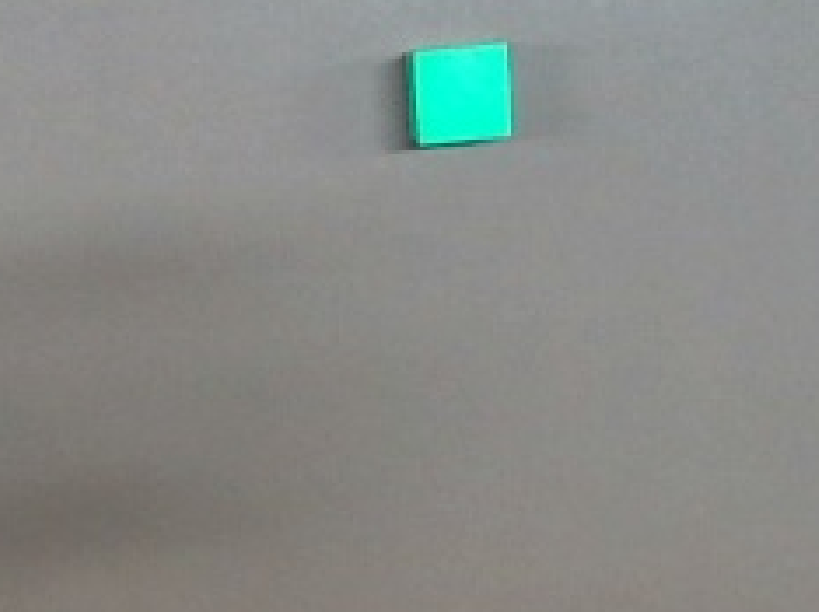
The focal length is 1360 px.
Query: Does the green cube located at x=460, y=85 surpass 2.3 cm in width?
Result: yep
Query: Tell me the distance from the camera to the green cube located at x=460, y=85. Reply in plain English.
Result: Estimated at 51.2 cm.
